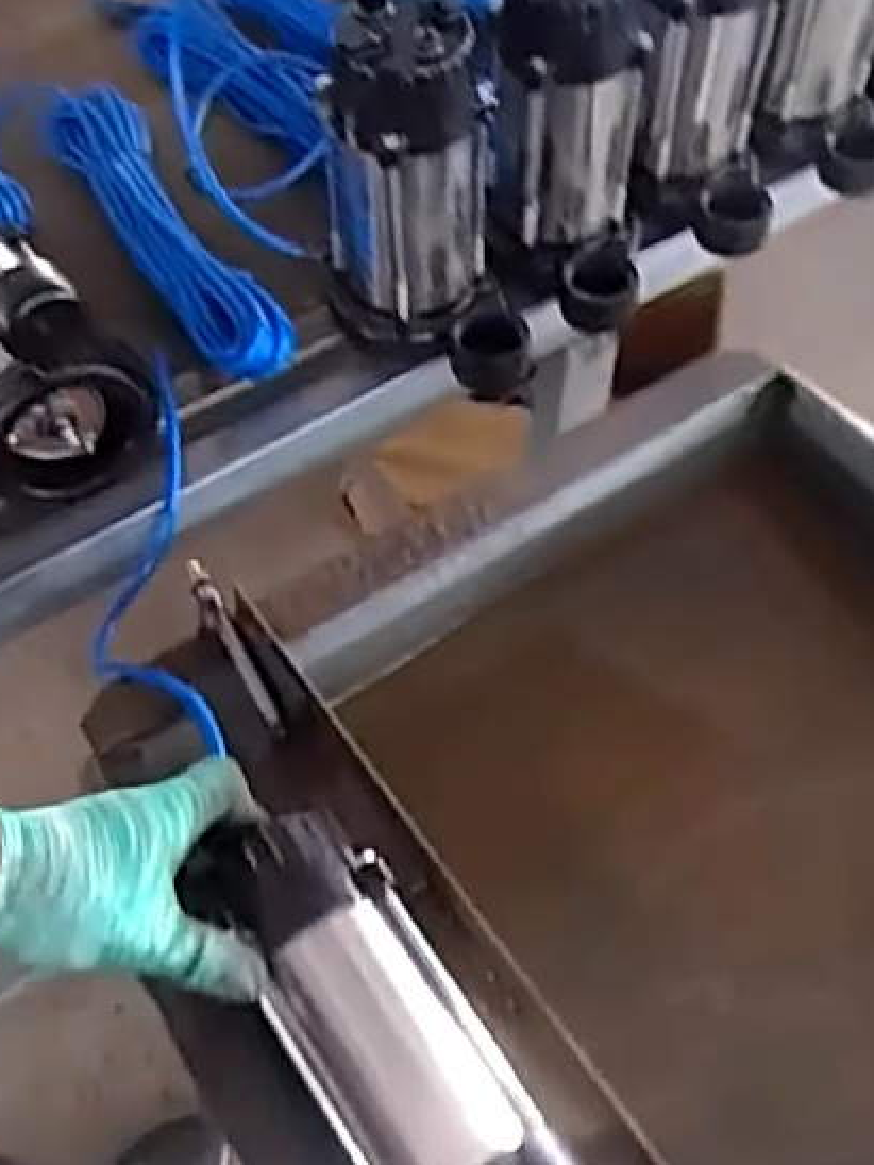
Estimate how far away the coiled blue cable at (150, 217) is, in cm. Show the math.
Endpoints: (68, 91), (274, 376)
Real size ≈ 27.8 cm
Apparent size = sqrt((274 - 68)^2 + (376 - 91)^2) = 352 px
Focal length ≈ 1250 px
Depth = focal length * real size / apparent size = 1250 * 27.8 / 352 = 98.7 cm
